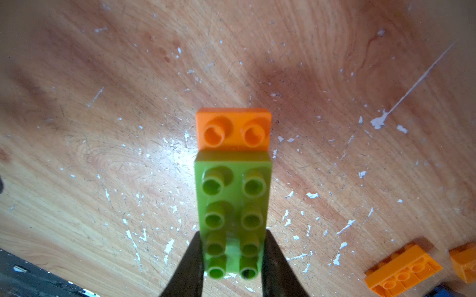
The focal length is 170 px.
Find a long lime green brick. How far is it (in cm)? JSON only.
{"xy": [232, 174], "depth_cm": 7.1}
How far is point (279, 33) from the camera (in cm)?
10.4
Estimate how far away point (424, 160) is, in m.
0.134
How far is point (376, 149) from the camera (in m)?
0.131
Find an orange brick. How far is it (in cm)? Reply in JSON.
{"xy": [230, 129], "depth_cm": 7.2}
